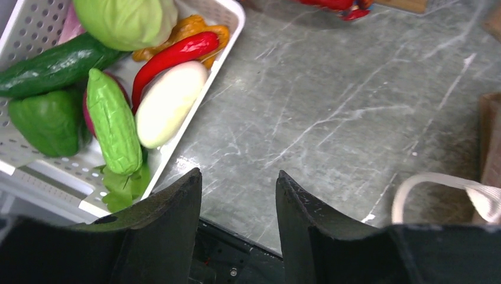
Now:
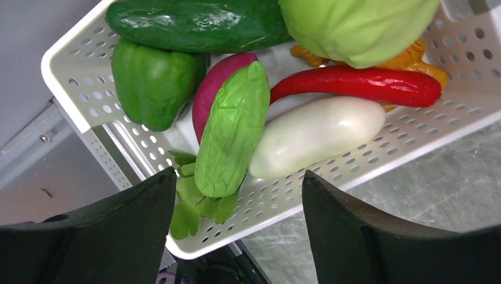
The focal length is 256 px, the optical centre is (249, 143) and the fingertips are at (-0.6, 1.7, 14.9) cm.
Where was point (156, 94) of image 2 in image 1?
[50, 123]
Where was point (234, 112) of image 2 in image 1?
[99, 105]
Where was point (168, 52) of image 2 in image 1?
[45, 94]
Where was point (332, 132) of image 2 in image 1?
[175, 91]
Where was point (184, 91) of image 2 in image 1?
[71, 114]
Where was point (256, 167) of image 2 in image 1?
[145, 138]
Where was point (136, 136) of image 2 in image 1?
[59, 165]
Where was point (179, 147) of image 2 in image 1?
[101, 163]
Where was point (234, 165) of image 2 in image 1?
[122, 139]
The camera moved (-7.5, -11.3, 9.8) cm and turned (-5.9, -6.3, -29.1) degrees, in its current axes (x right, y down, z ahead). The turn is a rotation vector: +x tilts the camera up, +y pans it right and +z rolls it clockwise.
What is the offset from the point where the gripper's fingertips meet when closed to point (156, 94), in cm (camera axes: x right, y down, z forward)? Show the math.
Same point in image 1: (50, 123)
Lens distortion: small
With the camera's turn undone = (50, 123) rotated by (5.9, 6.3, 29.1) degrees = (124, 15)
Disparity in y = 15 - 94 = -79 px
Pixels from centre = 15 - 143 = -128 px
Depth = (focal length · move down - pixels from centre · move ahead) / disparity = (256 · (-11.3) - (-128) · 9.8) / (-79) = (-2892.8 - (-1254.4)) / (-79) = -1638.4 / (-79) = 20.7 cm
Right of the camera = (x - centre x) · depth / focal length = (156 - 249) · 20.7 / 256 = -7.5 cm
Down from the camera = (y - centre y) · depth / focal length = (94 - 143) · 20.7 / 256 = -4.0 cm
From the fingertips = (right, down, depth) - fingertips = (-7.5, -4.0, 20.7) - (-0.6, 1.7, 14.9) = (-6.9, -5.7, 5.8) cm
If I closed now, would that point be between the fingertips? no
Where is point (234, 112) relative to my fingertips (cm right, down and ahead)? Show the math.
Same point in image 1: (99, 105)
Lens distortion: small
With the camera's turn undone = (99, 105) rotated by (5.9, 6.3, 29.1) degrees = (172, 20)
Disparity in y = 20 - 112 = -92 px
Pixels from centre = 20 - 143 = -123 px
Depth = (focal length · move down - pixels from centre · move ahead) / disparity = (256 · (-11.3) - (-123) · 9.8) / (-92) = (-2892.8 - (-1205.4)) / (-92) = -1687.4 / (-92) = 18.3 cm
Right of the camera = (x - centre x) · depth / focal length = (234 - 249) · 18.3 / 256 = -1.1 cm
Down from the camera = (y - centre y) · depth / focal length = (112 - 143) · 18.3 / 256 = -2.2 cm
From the fingertips = (right, down, depth) - fingertips = (-1.1, -2.2, 18.3) - (-0.6, 1.7, 14.9) = (-0.5, -3.9, 3.4) cm
If I closed now, would that point be between the fingertips? no
